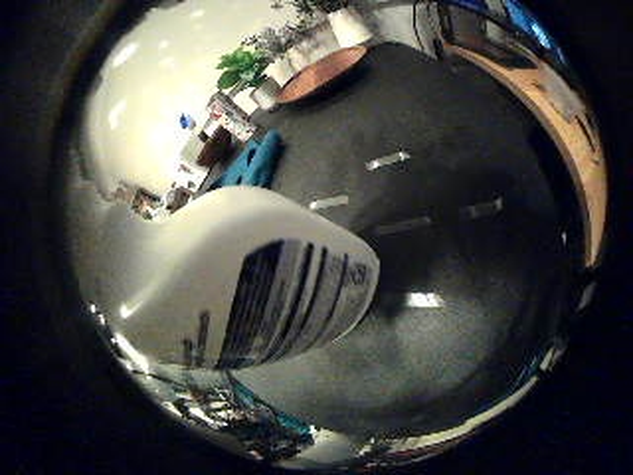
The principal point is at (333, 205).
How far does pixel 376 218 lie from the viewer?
140mm

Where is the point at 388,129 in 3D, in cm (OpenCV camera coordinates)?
(6.7, -9.2, 17.6)

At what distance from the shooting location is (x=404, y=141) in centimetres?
15.8

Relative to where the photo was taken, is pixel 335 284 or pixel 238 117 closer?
pixel 335 284

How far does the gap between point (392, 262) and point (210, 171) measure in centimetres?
79.7

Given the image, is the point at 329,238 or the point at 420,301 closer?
the point at 329,238

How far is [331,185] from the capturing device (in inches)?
7.18

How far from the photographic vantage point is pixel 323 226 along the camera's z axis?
62mm

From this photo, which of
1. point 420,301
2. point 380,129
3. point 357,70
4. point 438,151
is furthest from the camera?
point 357,70

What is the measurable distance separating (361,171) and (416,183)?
0.208ft

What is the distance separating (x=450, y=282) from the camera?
90 millimetres

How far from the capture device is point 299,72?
1.219 ft

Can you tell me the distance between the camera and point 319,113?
27.2cm

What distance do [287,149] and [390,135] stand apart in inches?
7.47

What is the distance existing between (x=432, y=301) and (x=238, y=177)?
39.1 centimetres

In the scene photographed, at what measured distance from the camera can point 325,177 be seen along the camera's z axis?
19.2cm

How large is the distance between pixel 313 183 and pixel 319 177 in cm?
1.1

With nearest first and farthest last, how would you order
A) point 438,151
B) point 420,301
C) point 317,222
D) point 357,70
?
1. point 317,222
2. point 420,301
3. point 438,151
4. point 357,70

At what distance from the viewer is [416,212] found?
0.124 metres

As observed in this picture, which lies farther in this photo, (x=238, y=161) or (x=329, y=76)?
(x=238, y=161)

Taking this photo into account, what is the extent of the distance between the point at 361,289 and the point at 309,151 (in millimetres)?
208

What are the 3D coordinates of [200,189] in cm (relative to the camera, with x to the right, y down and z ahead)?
(-64.2, -5.2, 53.9)

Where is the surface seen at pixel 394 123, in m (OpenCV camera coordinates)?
(0.076, -0.101, 0.176)
